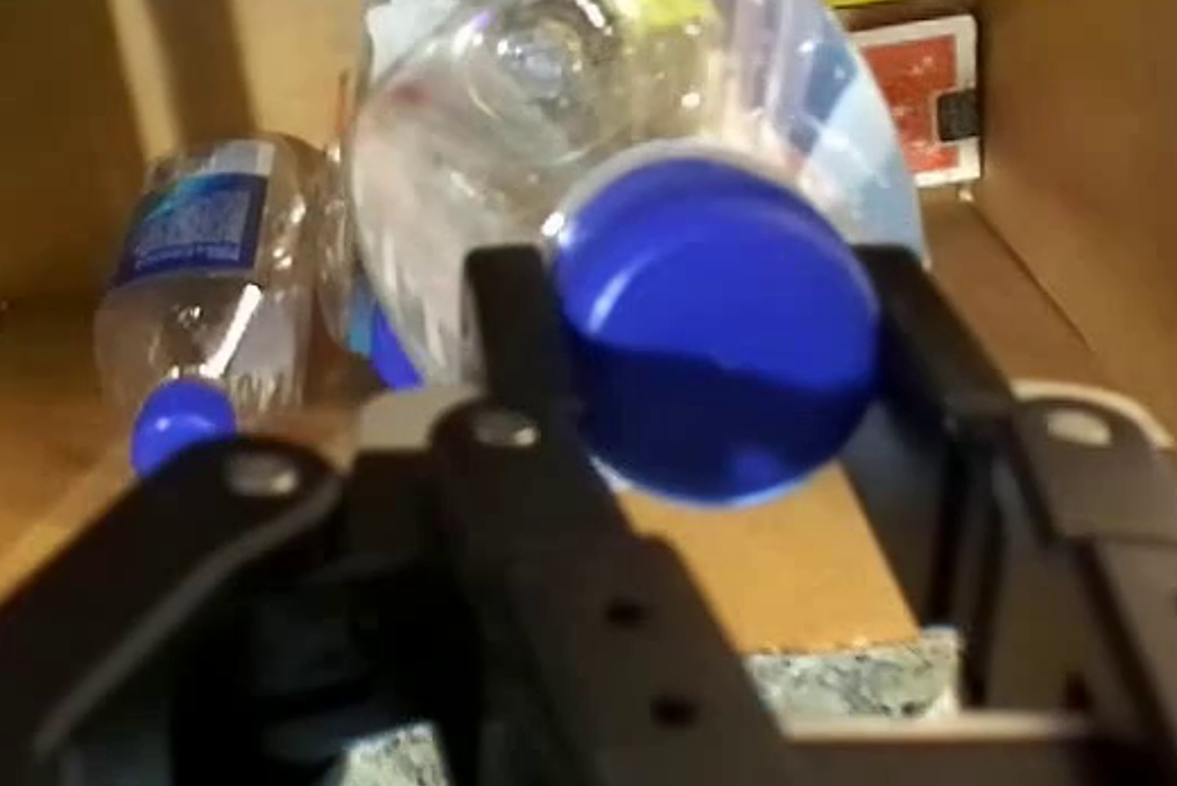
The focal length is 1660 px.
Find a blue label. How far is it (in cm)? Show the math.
Location: (200, 220)
Edges: (131, 232), (261, 217)
Span in pixels = √((261 − 131)² + (232 − 217)²) = 131 px
Physical span ≈ 4.5 cm
Depth = focal length × physical span ÷ span in pixels = 1660 × 4.5 ÷ 131 = 57.0 cm
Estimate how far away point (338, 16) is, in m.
0.61
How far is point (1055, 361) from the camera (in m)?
0.53
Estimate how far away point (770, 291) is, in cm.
15.5
